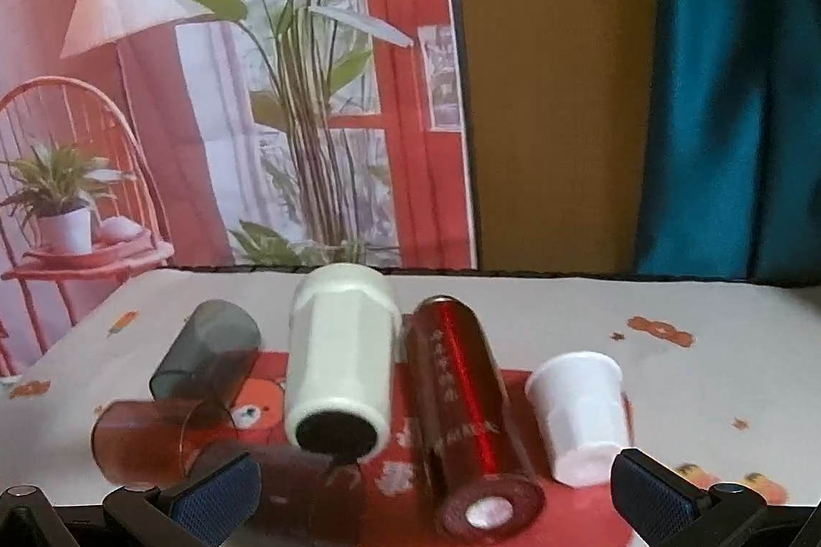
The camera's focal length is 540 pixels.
Keeping the pale green cup near (x=338, y=360) where it is, which way must the small white cup near (x=581, y=418) be moved to reach it, right or left?
Options: right | left
Answer: left
Seen in the photo, is the red metallic cup near (x=465, y=425) positioned left or right of the smoky grey cup near (x=205, y=357)?
Options: left | right
Answer: right
